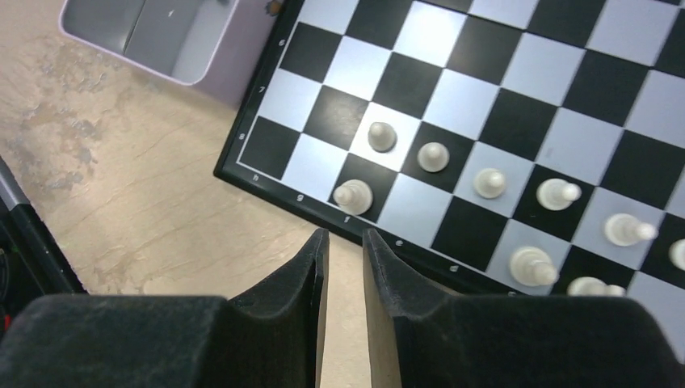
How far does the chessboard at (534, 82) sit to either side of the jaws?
0.099 m to the right
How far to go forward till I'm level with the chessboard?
0.081 m
